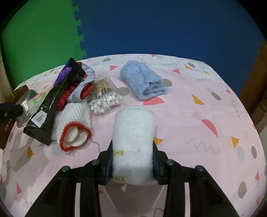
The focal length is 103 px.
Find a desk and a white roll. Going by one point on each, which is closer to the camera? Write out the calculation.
Desk: pixel (192, 117), depth ≈ 15.2 cm
White roll: pixel (133, 143), depth ≈ 9.0 cm
Depths: 9.0 < 15.2
Closer: white roll
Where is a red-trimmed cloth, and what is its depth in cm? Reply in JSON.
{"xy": [73, 123], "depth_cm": 10.8}
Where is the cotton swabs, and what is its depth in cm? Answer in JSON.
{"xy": [105, 100], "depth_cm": 15.1}
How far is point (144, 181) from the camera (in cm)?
7.1
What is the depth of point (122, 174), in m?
0.075
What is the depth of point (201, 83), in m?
0.229
